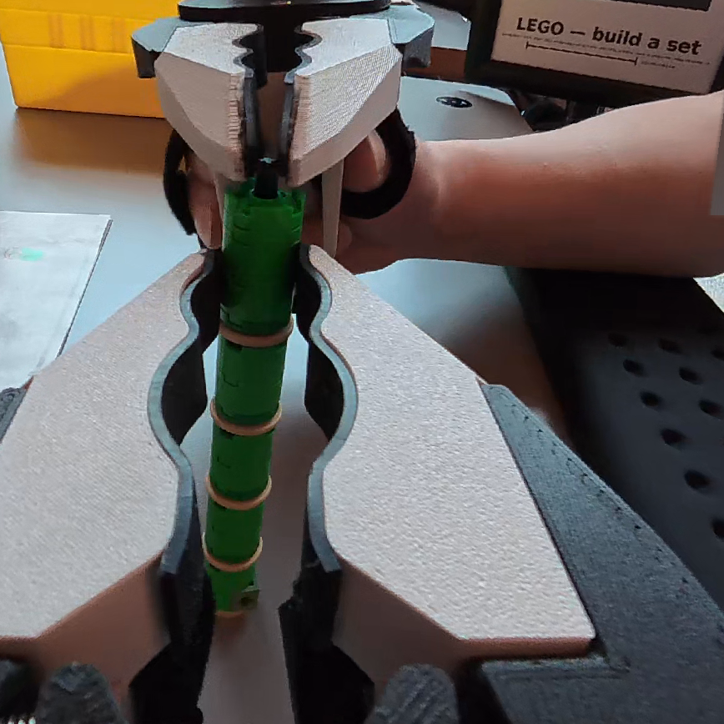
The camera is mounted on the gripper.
From the lens, the surface at column 446, row 125 is about 61.3 centimeters away.
The depth of the yellow bin at column 95, row 37 is 46.7 centimeters.
The camera sees the surface at column 188, row 22 at a depth of 20.8 centimeters.
The camera sees the green bamboo stalk at column 247, row 384 at a depth of 14.9 centimeters.
The depth of the surface at column 590, row 236 exceeds that of the surface at column 351, row 563 by 26.9 centimeters.
From the viewpoint of this photo, the surface at column 510, row 15 is 66.0 centimeters away.
The surface at column 573, row 487 appears at a camera distance of 8.5 centimeters.
